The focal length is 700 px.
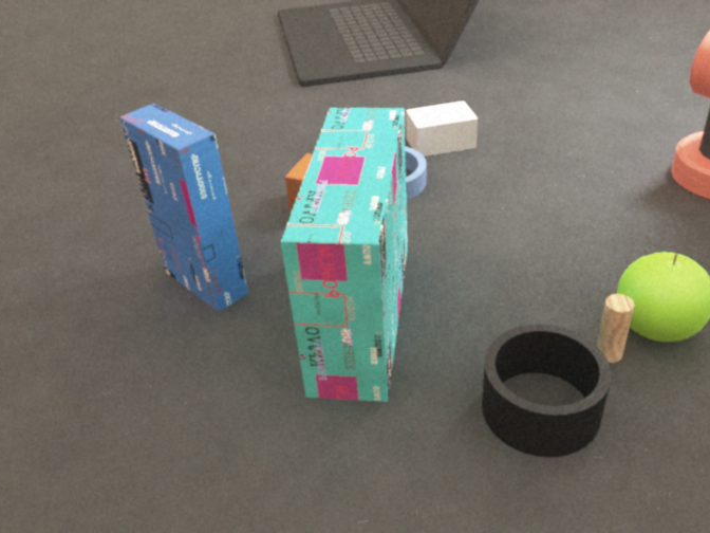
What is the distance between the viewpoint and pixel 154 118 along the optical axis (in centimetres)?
60.2

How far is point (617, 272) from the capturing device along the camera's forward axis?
0.67 m

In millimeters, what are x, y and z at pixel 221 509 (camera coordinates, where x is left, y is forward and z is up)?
(94, 498, -171)

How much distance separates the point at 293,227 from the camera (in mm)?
486

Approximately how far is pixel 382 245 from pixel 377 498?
7.03 inches

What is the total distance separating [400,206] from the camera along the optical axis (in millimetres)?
625

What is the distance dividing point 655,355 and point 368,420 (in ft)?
0.81

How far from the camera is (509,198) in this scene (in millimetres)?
783

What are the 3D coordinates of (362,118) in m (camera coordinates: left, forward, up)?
(-0.007, 0.609, 0.128)

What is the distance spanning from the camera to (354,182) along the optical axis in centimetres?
52.8

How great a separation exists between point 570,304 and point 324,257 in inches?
10.80

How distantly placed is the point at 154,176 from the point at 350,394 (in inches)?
10.05

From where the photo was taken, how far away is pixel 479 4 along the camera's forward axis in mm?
1294

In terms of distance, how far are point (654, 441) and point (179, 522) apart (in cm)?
35.0

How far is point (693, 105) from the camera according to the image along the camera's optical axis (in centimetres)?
93.0

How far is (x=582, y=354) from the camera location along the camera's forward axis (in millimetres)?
537

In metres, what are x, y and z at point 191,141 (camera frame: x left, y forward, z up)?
(0.131, 0.566, 0.101)
